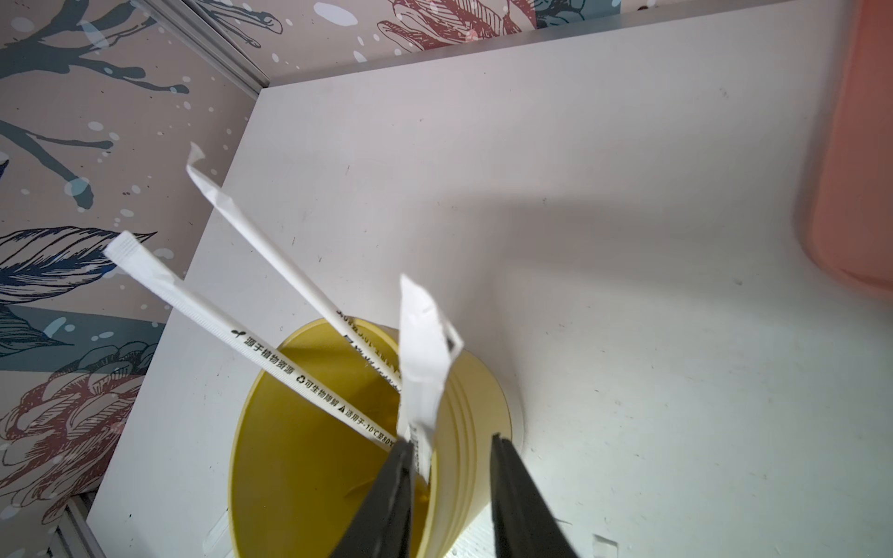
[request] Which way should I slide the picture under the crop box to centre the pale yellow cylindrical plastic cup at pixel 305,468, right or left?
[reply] right
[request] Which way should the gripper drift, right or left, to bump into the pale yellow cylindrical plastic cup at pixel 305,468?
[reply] left
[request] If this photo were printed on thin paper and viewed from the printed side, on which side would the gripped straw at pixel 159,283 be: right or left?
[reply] left
